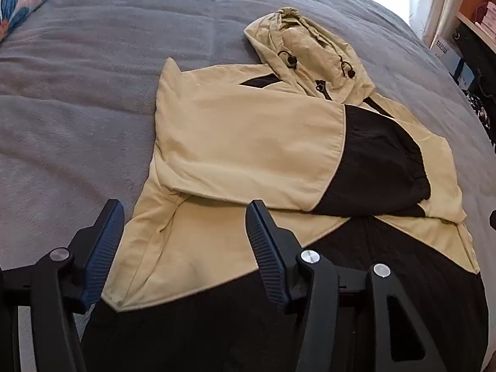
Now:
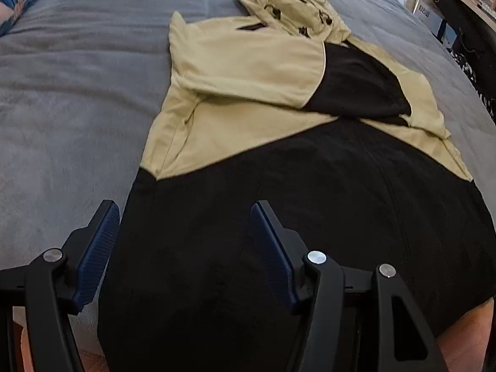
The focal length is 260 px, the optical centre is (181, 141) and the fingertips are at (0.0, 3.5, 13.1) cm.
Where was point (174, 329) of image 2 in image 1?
out of view
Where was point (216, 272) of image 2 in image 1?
out of view
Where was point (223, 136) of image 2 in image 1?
[205, 256]
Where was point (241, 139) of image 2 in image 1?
[226, 262]
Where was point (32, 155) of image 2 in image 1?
out of view
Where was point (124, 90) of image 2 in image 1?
[93, 172]
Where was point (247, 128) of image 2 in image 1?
[236, 245]
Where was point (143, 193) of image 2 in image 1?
[101, 328]
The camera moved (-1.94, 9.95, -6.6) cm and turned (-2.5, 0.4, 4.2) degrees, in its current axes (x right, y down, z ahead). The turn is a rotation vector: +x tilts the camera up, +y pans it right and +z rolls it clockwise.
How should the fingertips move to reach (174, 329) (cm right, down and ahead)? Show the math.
Match in image 1: out of view, so can't triangulate
Depth by eye ~ 15.4 cm
Right of the camera ~ -0.6 cm
Down from the camera ~ 13.8 cm
From the fingertips = (right, down, depth) - fingertips = (-0.6, 13.8, 15.4) - (0.0, 3.5, 13.1) = (-0.6, 10.3, 2.3) cm
Between the fingers? no
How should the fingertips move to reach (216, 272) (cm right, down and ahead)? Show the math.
Match in image 1: out of view, so can't triangulate
Depth by eye ~ 18.4 cm
Right of the camera ~ 2.7 cm
Down from the camera ~ 10.2 cm
From the fingertips = (right, down, depth) - fingertips = (2.7, 10.2, 18.4) - (0.0, 3.5, 13.1) = (2.7, 6.7, 5.3) cm
Between the fingers? no
